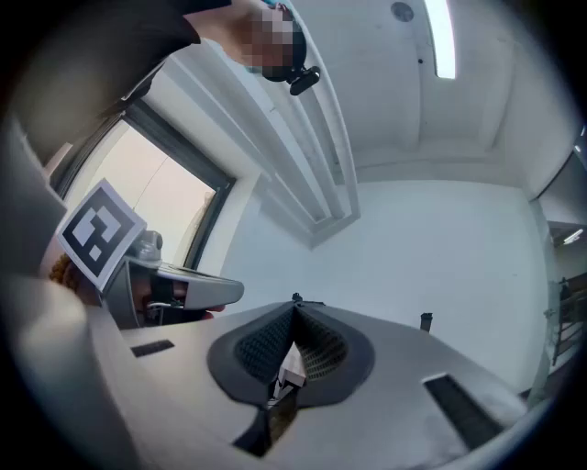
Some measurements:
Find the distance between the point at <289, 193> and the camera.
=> 53.2 in
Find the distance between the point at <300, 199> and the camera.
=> 61.3 in
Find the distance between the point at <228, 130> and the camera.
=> 25.5 in
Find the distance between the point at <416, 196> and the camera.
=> 51.8 in
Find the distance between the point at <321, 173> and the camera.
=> 44.0 in
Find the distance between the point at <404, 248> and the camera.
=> 46.9 in
